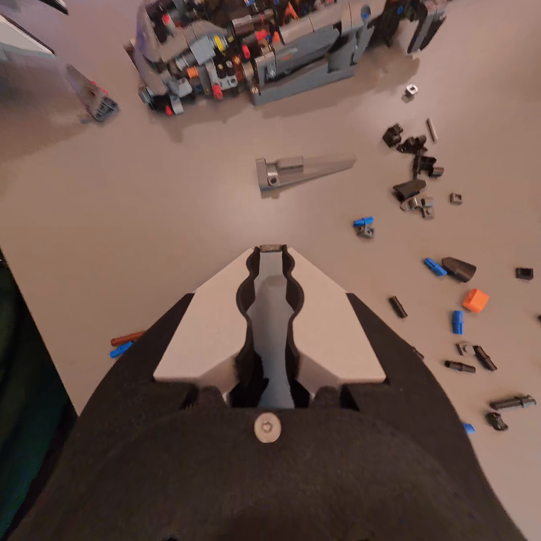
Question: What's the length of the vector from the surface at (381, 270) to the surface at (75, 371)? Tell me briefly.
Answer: Just about 9.3 inches.

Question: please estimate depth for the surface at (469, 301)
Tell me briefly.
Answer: Roughly 6.2 inches from the viewpoint.

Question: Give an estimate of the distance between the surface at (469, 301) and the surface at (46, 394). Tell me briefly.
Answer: About 13.3 inches apart.

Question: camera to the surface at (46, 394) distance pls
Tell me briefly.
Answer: Approximately 7.6 inches.

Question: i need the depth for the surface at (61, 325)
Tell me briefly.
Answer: Somewhere near 6.8 inches.

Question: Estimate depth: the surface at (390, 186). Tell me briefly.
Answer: I'd say 7.4 inches.

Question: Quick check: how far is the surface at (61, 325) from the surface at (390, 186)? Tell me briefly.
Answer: It's about 11.1 inches.

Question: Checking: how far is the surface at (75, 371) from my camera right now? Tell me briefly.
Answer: About 6.4 inches from the camera.

